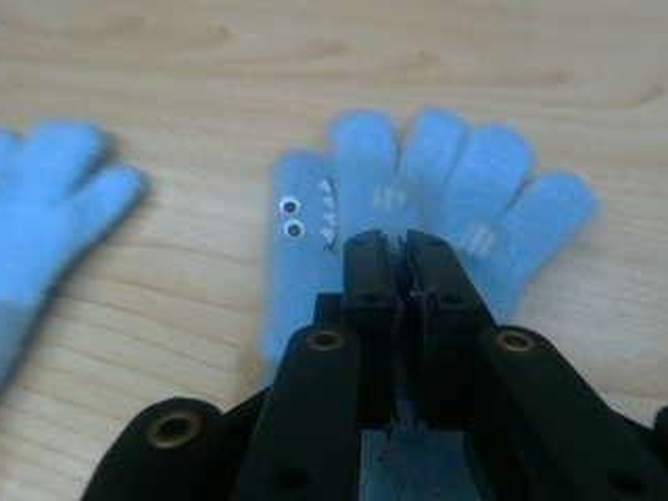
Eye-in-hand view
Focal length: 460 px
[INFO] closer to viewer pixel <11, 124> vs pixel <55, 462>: Pixel <55, 462>
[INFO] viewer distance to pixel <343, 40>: 18.1 cm
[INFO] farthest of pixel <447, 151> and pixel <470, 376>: Pixel <447, 151>
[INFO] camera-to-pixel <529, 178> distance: 14.2 cm
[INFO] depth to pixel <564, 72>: 16.4 cm
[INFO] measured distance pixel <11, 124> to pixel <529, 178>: 19.3 cm
